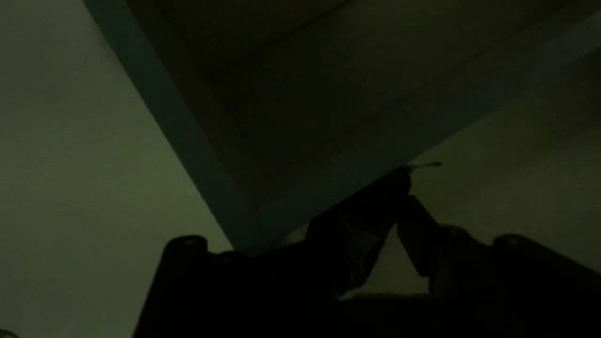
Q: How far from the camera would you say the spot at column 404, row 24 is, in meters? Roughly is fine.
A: around 0.53 meters
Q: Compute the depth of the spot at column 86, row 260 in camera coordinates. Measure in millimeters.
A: around 513 millimeters
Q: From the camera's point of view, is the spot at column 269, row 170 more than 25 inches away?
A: no
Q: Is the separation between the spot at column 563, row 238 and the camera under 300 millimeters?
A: no
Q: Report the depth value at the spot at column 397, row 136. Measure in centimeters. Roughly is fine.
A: around 14 centimeters
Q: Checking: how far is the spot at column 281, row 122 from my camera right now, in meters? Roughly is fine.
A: around 0.51 meters
